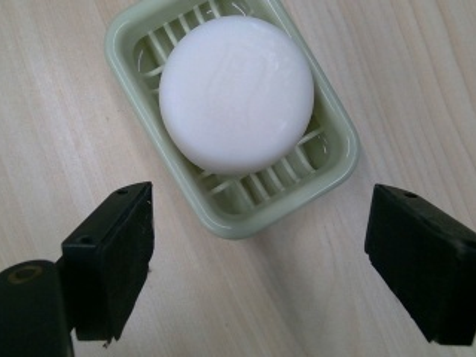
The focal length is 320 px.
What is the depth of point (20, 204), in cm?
18.2
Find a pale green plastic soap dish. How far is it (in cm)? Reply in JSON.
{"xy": [238, 204], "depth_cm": 16.5}
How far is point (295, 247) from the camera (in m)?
0.18
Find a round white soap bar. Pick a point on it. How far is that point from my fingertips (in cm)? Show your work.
Where the fingertips would meet: at (254, 197), depth ≈ 11.2 cm
Round white soap bar: at (237, 89), depth ≈ 12.8 cm
Forward = object depth - fingertip depth = 12.8 - 11.2 = 1.6 cm
Right of the fingertips ≈ -0.5 cm
Down from the fingertips ≈ -4.2 cm
Straight-line distance = √(forward² + right² + down²) = √(1.6² + (-0.5)² + (-4.2)²) = 4.5 cm
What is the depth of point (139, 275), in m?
0.08
